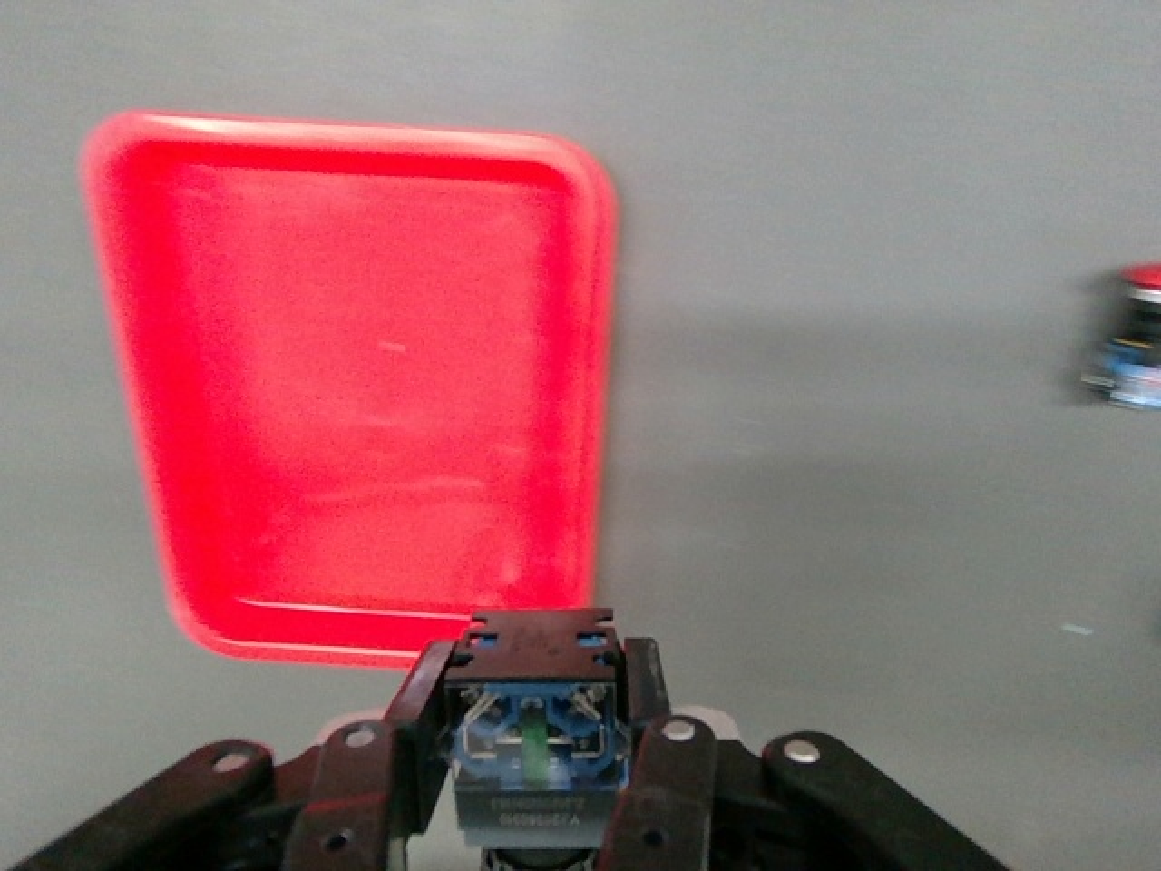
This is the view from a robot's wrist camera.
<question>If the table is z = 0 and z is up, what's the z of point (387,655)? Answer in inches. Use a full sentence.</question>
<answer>Relative to the table, the height of point (387,655) is 1.0 in.</answer>
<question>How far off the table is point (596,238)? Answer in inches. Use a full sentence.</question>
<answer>Point (596,238) is 1.0 in above the table.</answer>
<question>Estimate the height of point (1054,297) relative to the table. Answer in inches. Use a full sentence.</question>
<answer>Measured up from the table, point (1054,297) is at 0.0 in.</answer>
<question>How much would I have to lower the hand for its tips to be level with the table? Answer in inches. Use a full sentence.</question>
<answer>The tool tip's height over the table is 10.8 in.</answer>
